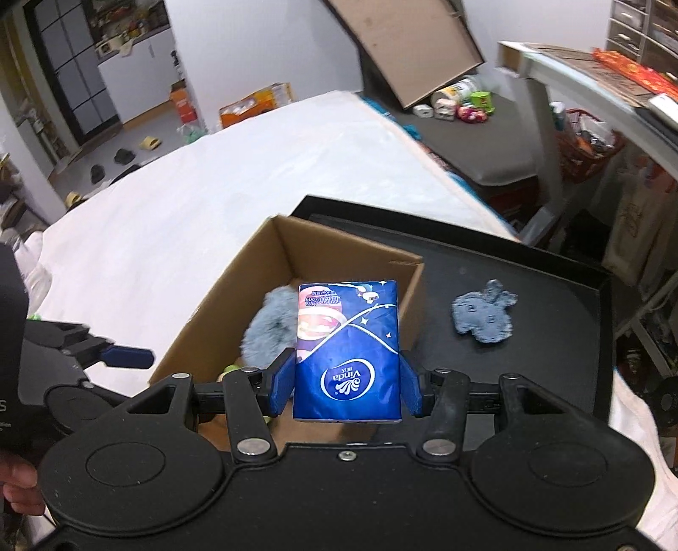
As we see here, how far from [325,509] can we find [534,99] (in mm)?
456

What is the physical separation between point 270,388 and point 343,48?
175.2 cm

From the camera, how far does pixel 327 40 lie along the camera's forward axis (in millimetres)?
1270

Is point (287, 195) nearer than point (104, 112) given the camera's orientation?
Yes

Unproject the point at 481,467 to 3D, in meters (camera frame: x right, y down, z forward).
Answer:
(0.025, 0.035, 0.048)

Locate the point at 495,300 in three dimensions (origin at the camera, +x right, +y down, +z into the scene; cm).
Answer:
(15.7, 2.2, 31.1)

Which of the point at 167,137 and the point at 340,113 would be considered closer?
the point at 340,113

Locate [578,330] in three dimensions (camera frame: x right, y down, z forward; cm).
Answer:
(26.2, 5.7, 28.6)

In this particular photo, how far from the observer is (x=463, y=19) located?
62.7 centimetres

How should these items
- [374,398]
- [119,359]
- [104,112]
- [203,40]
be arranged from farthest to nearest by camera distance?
[104,112]
[203,40]
[119,359]
[374,398]

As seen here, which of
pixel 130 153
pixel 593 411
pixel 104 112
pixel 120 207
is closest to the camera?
pixel 593 411

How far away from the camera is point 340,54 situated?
4.431ft

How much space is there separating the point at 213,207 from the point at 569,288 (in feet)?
1.747

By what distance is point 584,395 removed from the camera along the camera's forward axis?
0.808 ft

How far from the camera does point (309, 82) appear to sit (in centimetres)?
141.2

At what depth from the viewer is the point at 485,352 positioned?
294 mm

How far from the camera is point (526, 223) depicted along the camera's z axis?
0.715 meters

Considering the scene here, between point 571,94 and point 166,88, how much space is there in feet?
9.327

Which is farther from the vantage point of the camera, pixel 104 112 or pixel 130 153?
pixel 104 112

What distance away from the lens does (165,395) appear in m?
0.078

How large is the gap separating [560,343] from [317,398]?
29.2cm

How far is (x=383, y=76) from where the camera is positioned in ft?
2.003

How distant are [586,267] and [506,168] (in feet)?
0.944
